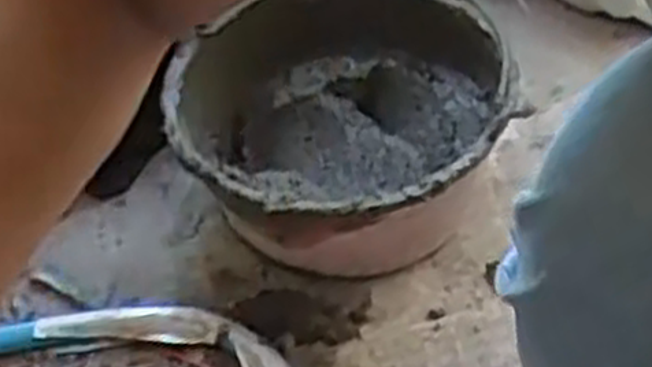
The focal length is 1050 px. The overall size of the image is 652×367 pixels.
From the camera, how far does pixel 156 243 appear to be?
925 mm

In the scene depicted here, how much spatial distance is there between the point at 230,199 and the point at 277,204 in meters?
0.05

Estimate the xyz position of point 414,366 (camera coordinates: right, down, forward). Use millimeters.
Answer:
(67, 138, 807)

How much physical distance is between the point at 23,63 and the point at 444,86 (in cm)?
65.5

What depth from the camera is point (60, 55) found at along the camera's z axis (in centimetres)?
33.6

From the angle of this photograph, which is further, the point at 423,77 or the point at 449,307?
the point at 423,77

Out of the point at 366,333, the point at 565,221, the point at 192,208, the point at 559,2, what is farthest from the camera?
the point at 559,2

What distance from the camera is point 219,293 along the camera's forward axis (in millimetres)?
884

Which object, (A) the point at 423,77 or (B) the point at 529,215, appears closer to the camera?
(B) the point at 529,215

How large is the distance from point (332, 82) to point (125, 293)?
266 mm

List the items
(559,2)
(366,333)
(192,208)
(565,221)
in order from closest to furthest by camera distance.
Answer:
1. (565,221)
2. (366,333)
3. (192,208)
4. (559,2)

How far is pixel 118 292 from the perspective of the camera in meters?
0.89

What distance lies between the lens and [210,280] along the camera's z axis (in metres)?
0.88

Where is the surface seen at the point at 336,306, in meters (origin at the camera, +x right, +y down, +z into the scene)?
(0.008, 0.099, 0.861)

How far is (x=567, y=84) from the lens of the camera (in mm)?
1034

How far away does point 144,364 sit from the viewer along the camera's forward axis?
0.84m

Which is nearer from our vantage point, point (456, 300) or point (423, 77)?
point (456, 300)

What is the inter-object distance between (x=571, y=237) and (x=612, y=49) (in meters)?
0.83

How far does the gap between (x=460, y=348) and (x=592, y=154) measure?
1.738 ft

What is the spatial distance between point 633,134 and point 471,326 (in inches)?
21.49

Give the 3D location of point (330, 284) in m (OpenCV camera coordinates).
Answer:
(0.004, 0.082, 0.869)

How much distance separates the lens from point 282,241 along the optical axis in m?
0.83

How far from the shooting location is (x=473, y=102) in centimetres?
91.9
